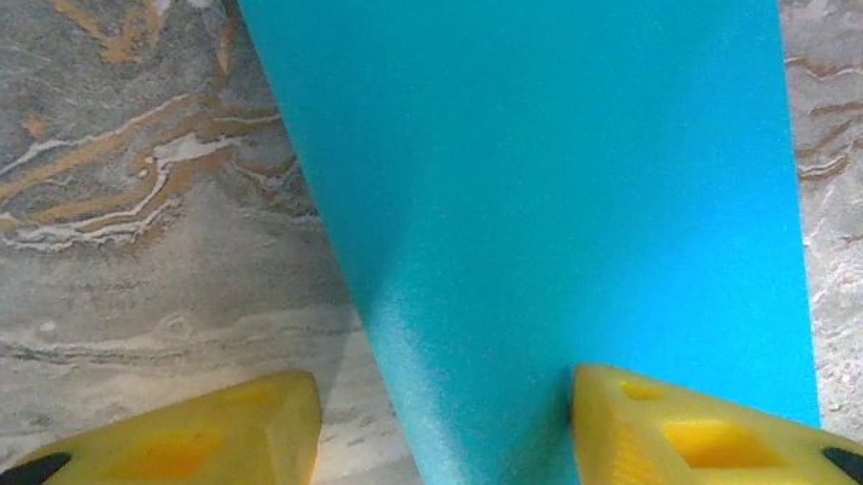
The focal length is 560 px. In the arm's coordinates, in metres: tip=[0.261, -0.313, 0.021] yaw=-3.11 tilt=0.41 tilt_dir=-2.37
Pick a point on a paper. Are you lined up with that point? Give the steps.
Paper: pixel (539, 130)
Where the gripper would land: (439, 395)
Offset right in the picture ≈ 0.017 m
Offset up in the picture ≈ 0.044 m
Picture right, in the arm's axes = (cos(yaw), sin(yaw)) = (cos(-3.11), sin(-3.11)) = (-1.000, -0.032)
Picture up, in the arm's axes = (-sin(yaw), cos(yaw)) = (0.032, -1.000)
Move = offset right · picture right + offset up · picture up = 0.017 · (-1.000, -0.032) + 0.044 · (0.032, -1.000) = (-0.016, -0.045) m
Goal = tip + move = (0.261, -0.313) + (-0.016, -0.045) = (0.245, -0.358) m
Length of the move = √((-0.016)² + (-0.045)²) = 0.048 m
Lined up (within 0.02 m)? 0.048 ≥ 0.02, so no
